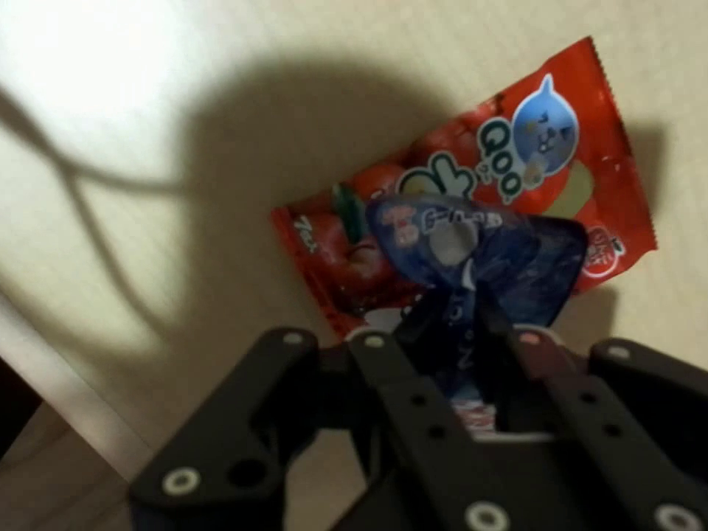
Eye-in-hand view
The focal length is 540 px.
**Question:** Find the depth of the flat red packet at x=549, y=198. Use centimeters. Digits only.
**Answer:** 22.7

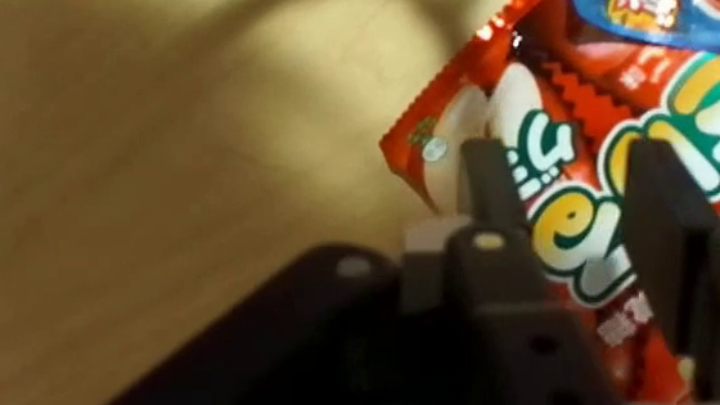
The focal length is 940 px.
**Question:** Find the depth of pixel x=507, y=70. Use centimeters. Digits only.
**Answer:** 25.5

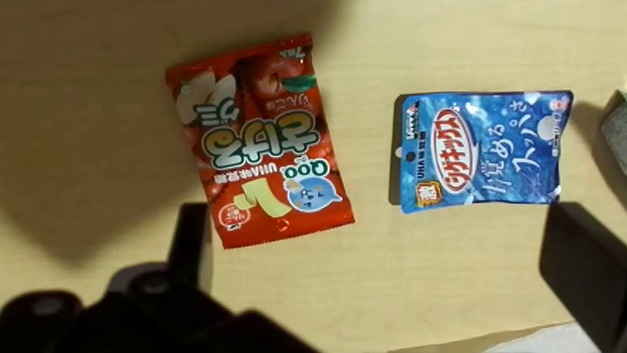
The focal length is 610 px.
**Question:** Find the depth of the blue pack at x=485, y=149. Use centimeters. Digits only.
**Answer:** 44.3

